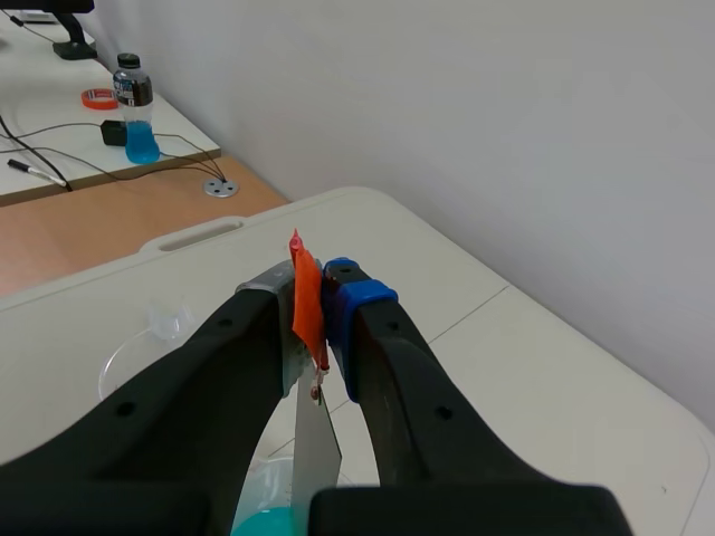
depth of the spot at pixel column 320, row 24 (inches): 27.9
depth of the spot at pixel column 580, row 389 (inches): 17.8
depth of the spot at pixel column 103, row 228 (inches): 31.4
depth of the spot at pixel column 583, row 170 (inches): 20.0
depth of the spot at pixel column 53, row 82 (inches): 45.0
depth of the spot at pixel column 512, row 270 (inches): 24.7
